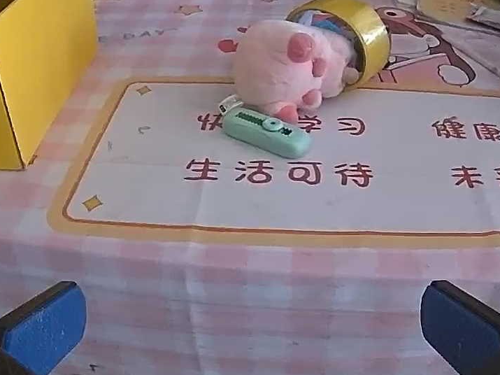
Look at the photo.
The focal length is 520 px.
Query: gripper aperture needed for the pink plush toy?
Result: about 9.7 centimetres
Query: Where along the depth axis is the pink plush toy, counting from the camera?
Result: about 38.1 centimetres
